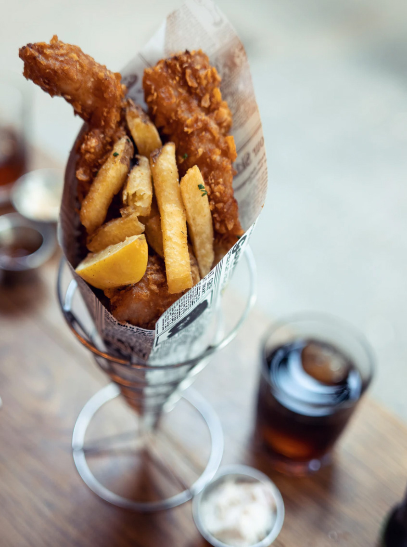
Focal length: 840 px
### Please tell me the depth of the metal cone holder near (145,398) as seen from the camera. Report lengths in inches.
21.9

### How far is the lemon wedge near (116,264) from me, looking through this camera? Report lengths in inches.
17.7

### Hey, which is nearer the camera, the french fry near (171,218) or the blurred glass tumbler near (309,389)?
french fry

